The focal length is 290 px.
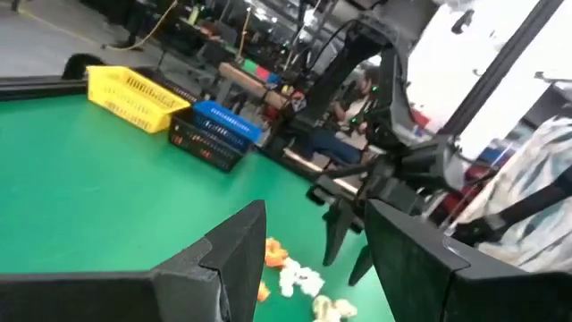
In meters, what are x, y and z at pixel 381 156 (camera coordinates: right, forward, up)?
(0.145, 0.455, 0.011)

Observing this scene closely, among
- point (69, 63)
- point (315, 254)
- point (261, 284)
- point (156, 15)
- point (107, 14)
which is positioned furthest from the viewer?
point (107, 14)

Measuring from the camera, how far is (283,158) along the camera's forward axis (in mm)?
778

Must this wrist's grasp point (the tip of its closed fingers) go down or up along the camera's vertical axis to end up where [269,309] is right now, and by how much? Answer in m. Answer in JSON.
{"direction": "down", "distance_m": 0.145}

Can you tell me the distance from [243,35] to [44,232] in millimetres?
4006

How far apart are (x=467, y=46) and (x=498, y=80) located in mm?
3831

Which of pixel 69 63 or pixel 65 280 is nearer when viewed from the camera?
pixel 65 280

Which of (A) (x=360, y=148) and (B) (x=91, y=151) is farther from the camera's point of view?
(A) (x=360, y=148)

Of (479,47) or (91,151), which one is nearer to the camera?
(91,151)

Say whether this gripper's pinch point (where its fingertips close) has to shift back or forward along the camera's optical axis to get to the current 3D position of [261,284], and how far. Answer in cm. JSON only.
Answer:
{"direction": "forward", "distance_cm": 22.8}

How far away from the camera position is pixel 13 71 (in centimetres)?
199.0

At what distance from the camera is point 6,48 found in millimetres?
2195

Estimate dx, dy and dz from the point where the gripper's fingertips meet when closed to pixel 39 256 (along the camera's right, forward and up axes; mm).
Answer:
(-224, 135, -60)

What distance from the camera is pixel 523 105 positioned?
4.036 meters

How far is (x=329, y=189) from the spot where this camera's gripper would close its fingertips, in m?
0.299

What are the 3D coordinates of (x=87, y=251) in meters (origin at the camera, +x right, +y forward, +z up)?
(-0.192, 0.271, -0.083)

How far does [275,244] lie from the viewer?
16.73 inches

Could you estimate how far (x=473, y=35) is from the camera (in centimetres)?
370.8

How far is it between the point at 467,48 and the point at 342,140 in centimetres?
271.3

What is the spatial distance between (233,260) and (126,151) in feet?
1.490

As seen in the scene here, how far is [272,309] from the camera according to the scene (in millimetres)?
328

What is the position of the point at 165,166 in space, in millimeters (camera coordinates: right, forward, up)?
(-202, 473, -5)

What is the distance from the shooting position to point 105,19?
453.2 centimetres

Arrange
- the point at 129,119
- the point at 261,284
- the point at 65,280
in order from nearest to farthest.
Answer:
the point at 65,280 → the point at 261,284 → the point at 129,119

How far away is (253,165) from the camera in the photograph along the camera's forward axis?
672 mm

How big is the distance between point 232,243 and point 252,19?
14.210ft

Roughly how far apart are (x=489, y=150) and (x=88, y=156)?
16.265 feet
